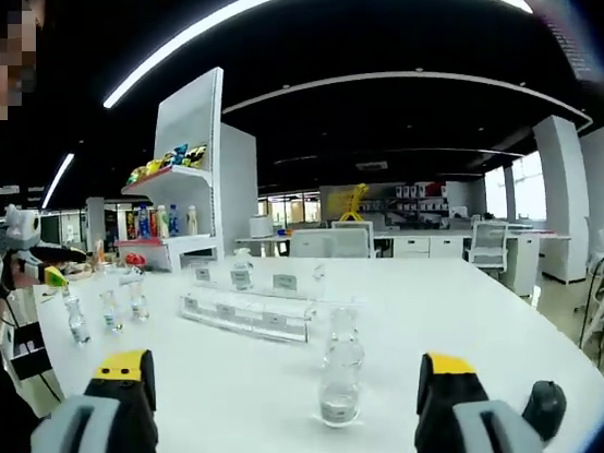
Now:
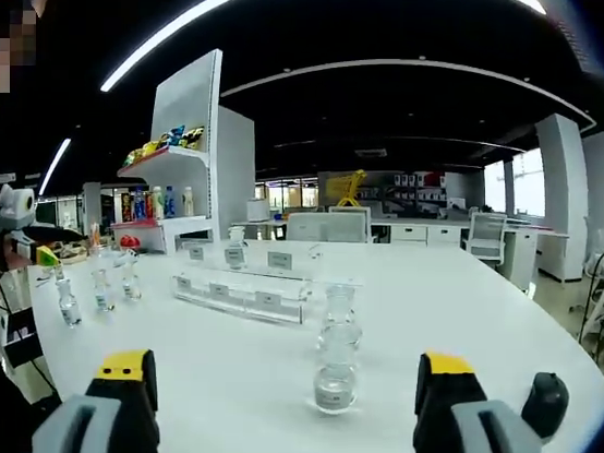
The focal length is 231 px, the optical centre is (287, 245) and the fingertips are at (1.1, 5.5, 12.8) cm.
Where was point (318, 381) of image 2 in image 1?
[323, 397]
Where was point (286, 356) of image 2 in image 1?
[291, 374]
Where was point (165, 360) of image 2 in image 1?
[169, 377]
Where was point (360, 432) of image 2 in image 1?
[363, 444]
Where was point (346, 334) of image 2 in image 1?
[350, 353]
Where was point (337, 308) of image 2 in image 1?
[341, 327]
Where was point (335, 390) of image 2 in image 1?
[340, 405]
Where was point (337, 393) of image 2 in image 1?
[342, 408]
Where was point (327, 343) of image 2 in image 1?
[332, 362]
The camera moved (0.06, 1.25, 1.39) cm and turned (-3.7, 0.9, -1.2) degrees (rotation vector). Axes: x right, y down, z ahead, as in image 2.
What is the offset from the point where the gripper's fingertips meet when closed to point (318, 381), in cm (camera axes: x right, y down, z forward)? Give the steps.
Match in image 1: (323, 397)
Lens distortion: too large to triangulate
Estimated depth ≈ 18.9 cm
Right of the camera ≈ 3.0 cm
Down from the camera ≈ 12.9 cm
Offset = (right, down, depth) − fingertips = (3.0, 12.9, 18.9) − (1.1, 5.5, 12.8) = (1.9, 7.4, 6.1) cm
Would the fingertips close on that exact spot? no
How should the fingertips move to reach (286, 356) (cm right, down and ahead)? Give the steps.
Match in image 1: (291, 374)
Lens distortion: too large to triangulate
Estimated depth ≈ 29.2 cm
Right of the camera ≈ -0.1 cm
Down from the camera ≈ 15.3 cm
Offset = (right, down, depth) − fingertips = (-0.1, 15.3, 29.2) − (1.1, 5.5, 12.8) = (-1.2, 9.8, 16.4) cm
Would the fingertips close on that exact spot? no
